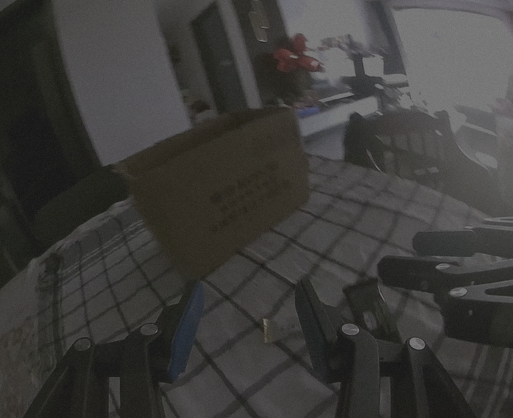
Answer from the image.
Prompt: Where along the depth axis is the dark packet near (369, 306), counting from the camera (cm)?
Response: 18.7 cm.

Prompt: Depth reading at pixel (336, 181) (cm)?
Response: 40.1 cm.

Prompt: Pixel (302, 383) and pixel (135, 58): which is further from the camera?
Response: Pixel (135, 58).

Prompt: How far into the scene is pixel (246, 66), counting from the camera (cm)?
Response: 229.2 cm.

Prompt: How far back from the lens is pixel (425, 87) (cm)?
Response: 294.5 cm.

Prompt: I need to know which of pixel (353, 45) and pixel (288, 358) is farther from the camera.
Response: Pixel (353, 45).

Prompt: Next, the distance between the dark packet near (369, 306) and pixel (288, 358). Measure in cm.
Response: 8.8 cm.

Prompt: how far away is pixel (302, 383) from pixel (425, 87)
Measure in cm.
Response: 467.7 cm.

